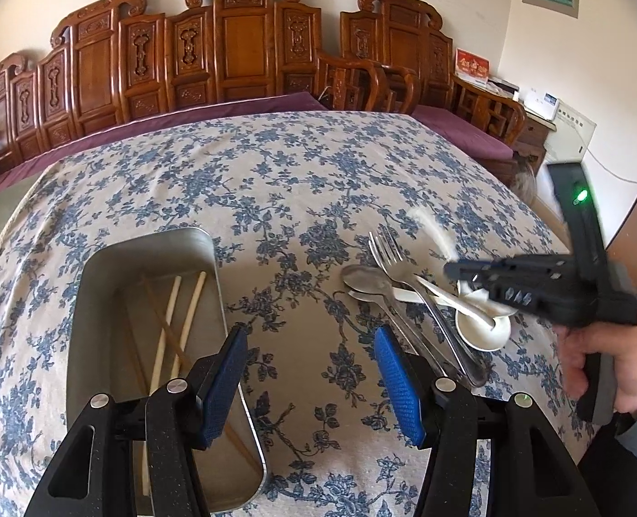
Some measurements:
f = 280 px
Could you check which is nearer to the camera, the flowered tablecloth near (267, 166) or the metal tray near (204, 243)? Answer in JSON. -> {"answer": "metal tray"}
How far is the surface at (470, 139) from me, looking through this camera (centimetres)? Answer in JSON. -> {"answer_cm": 92.4}
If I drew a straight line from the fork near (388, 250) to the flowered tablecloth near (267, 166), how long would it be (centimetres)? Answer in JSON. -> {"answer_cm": 22.7}
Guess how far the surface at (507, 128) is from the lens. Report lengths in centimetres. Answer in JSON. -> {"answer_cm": 104.5}
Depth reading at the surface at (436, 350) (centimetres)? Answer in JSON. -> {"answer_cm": 21.8}
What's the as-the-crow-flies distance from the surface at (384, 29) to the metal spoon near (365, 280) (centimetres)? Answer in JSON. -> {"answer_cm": 143.8}
